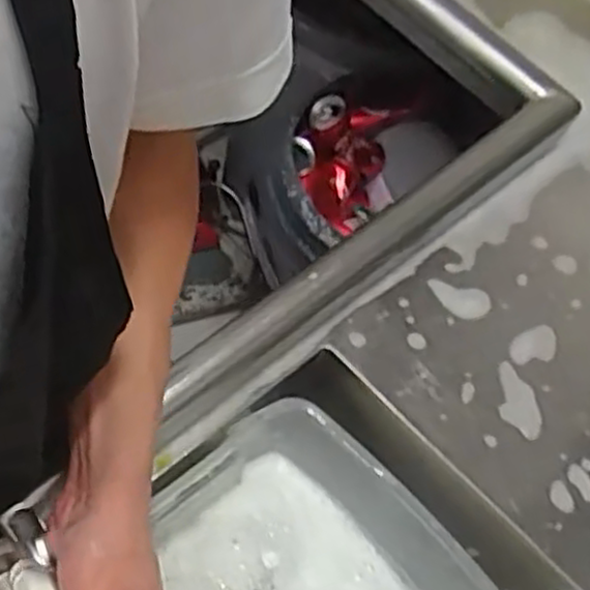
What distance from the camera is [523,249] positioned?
751 millimetres

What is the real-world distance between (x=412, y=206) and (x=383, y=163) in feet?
1.73

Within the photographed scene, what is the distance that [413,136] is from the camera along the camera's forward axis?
3.943ft

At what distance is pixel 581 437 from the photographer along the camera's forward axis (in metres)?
0.65

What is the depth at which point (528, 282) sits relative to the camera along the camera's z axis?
0.73m

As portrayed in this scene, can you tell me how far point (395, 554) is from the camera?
61.5 centimetres

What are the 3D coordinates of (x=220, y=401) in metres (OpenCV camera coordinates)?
(-0.059, 0.084, 0.575)

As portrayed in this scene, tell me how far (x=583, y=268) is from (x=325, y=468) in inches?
12.07

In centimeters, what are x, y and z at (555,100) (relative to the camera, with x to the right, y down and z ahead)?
(22.4, -16.5, 77.3)

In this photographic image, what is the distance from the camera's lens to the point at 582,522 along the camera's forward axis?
0.60 meters

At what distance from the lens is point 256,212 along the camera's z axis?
3.866 ft

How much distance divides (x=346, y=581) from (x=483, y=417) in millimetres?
176

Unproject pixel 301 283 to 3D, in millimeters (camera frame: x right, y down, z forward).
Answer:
(1, -5, 586)

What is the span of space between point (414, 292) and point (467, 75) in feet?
0.88

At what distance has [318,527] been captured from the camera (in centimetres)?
63.7

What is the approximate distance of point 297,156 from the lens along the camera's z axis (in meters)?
1.12
